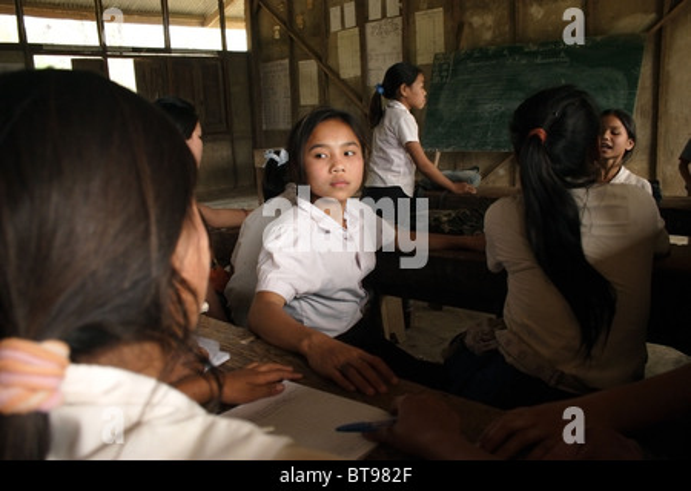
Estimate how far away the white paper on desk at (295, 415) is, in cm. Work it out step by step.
Endpoints: (236, 407), (374, 448)
Physical size ≈ 24.1 cm
Size in pixels = sqrt((374 - 236)^2 + (448 - 407)^2) = 144 px
Focal length ≈ 540 px
Distance = focal length * physical size / size in pixels = 540 * 24.1 / 144 = 90.4 cm
